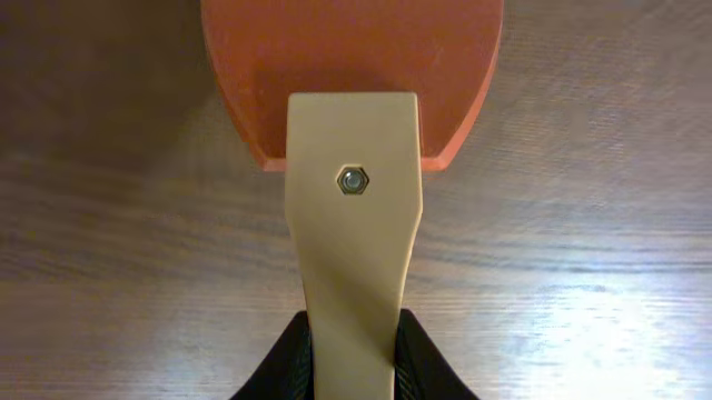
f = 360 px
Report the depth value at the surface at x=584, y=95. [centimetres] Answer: 16.0
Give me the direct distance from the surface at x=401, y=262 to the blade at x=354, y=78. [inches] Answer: 1.9
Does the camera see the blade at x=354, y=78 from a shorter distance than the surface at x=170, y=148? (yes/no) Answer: yes
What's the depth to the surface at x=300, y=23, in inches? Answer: 3.6
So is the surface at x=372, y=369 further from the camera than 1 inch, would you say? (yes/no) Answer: yes
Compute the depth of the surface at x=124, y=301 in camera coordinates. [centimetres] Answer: 16.5
